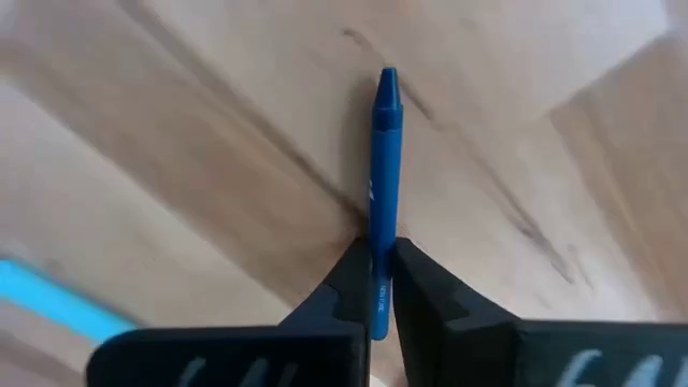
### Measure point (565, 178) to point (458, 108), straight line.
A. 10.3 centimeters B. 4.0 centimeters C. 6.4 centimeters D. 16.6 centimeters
B

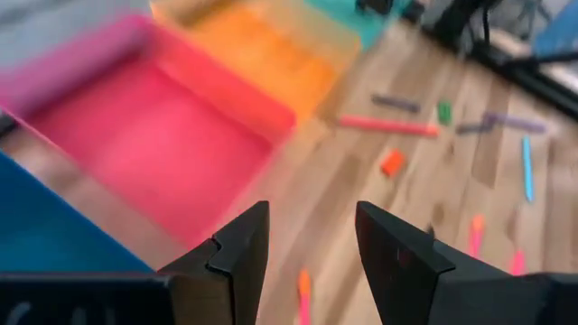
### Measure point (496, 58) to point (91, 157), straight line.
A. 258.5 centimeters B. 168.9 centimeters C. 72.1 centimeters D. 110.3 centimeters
C

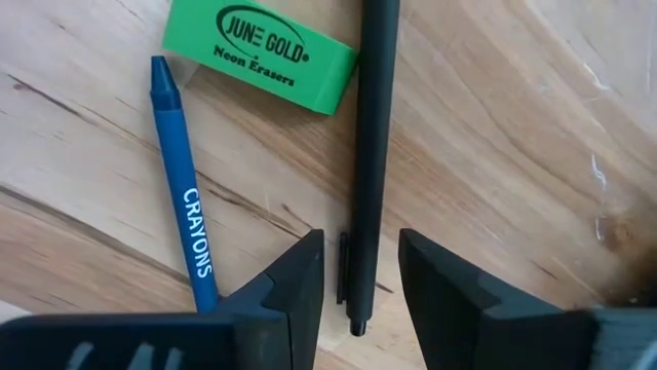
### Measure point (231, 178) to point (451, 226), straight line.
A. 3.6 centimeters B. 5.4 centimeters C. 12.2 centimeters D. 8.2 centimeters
D

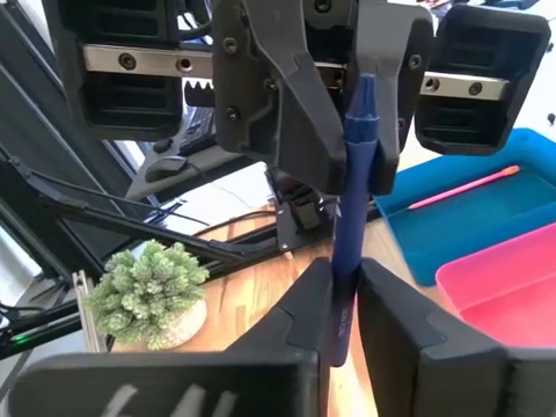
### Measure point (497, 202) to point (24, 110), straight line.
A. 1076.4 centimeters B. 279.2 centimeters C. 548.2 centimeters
B

